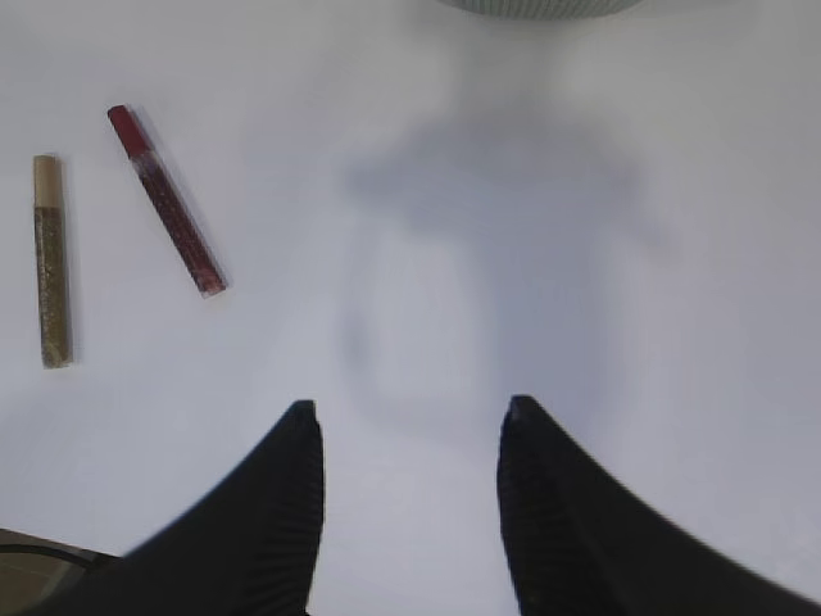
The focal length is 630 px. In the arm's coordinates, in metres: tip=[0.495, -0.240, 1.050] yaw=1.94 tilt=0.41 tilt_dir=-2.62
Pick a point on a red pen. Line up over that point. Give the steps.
Red pen: at (168, 199)
Going straight down, the gripper lands at: (426, 316)
Offset right in the picture ≈ -0.157 m
Offset up in the picture ≈ 0.071 m
Picture right, in the arm's axes = (cos(yaw), sin(yaw)) = (cos(1.94), sin(1.94)) = (-0.361, 0.933)
Picture up, in the arm's axes = (-sin(yaw), cos(yaw)) = (-0.933, -0.361)
Move = offset right × picture right + offset up × picture up = -0.157 × (-0.361, 0.933) + 0.071 × (-0.933, -0.361) = (-0.010, -0.172) m
Goal = tip + move = (0.495, -0.240) + (-0.010, -0.172) = (0.485, -0.412) m
Distance to move = √((-0.010)² + (-0.172)²) = 0.172 m
Lined up before moving (within 0.02 m)? 0.172 ≥ 0.02, so no
